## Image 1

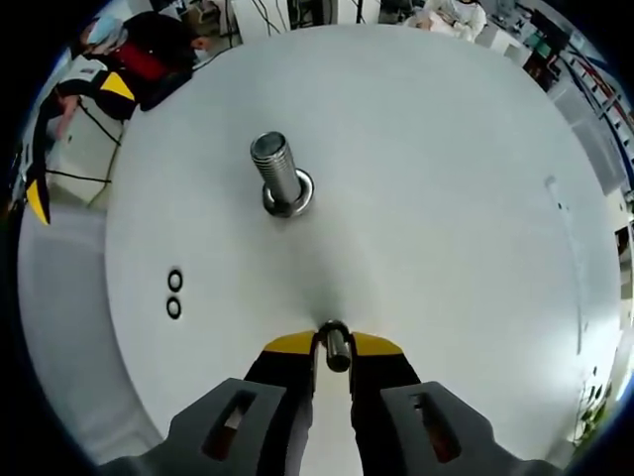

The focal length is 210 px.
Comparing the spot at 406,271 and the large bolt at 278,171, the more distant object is the spot at 406,271.
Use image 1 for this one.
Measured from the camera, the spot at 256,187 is 16 cm away.
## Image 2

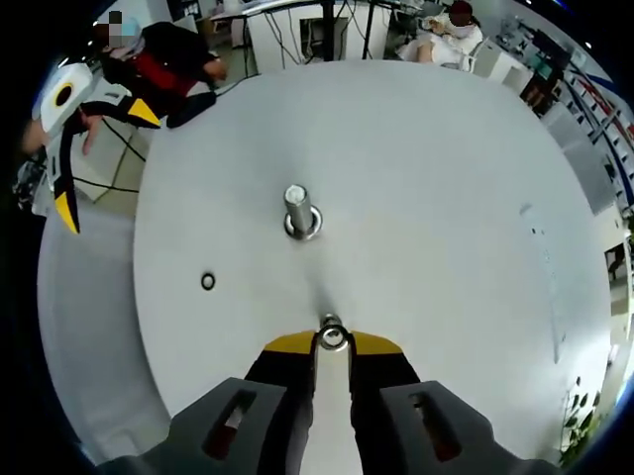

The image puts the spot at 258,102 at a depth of 29 cm.
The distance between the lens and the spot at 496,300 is 19 cm.
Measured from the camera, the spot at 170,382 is 16 cm away.
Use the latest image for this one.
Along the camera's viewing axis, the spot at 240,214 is 22 cm out.
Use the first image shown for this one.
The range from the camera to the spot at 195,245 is 15 cm.
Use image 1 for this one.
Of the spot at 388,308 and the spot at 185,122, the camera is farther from the spot at 185,122.
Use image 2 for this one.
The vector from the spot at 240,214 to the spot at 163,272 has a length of 12 cm.
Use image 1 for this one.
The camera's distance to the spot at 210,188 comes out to 16 cm.
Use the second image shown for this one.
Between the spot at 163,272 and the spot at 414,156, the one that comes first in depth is the spot at 163,272.
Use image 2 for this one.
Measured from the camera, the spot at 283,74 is 32 cm away.
